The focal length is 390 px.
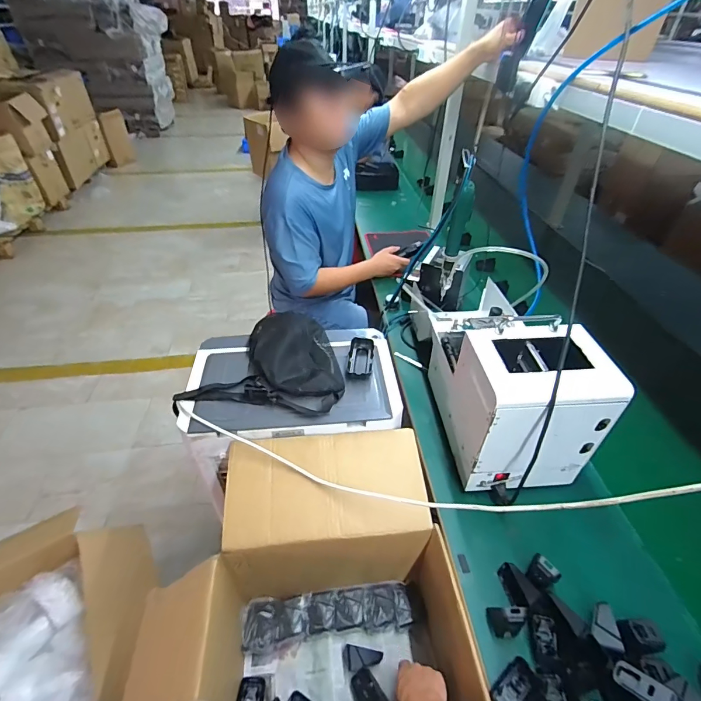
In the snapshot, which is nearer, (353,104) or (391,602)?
(391,602)

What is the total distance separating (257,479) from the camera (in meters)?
0.706

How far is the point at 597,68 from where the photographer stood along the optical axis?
78.6cm

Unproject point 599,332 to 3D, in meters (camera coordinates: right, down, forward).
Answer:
(1.227, -0.091, 1.939)

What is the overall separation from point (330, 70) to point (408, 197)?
3.724 feet

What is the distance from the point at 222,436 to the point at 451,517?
0.466 meters

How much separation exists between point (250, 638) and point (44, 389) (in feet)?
5.948

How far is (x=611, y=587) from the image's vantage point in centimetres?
76.0

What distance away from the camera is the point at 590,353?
0.663 metres

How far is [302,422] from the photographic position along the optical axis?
0.753 metres

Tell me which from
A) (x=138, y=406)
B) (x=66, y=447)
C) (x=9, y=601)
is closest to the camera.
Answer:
(x=9, y=601)

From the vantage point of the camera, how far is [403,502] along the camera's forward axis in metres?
0.689

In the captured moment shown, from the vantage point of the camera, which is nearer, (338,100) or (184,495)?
(338,100)

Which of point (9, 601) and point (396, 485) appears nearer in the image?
point (396, 485)

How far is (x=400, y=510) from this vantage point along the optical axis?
0.682m

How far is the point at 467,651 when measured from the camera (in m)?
0.559

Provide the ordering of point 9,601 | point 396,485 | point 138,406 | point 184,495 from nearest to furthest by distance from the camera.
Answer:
point 396,485, point 9,601, point 184,495, point 138,406

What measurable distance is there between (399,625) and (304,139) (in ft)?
4.234

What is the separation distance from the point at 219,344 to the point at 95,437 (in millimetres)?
1562

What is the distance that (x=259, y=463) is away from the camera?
0.723m

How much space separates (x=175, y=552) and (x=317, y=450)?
0.985 meters

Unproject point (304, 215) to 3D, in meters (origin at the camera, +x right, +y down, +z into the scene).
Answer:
(-0.145, -0.419, 1.223)

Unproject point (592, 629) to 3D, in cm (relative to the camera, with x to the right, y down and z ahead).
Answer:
(38.0, 43.8, 61.7)
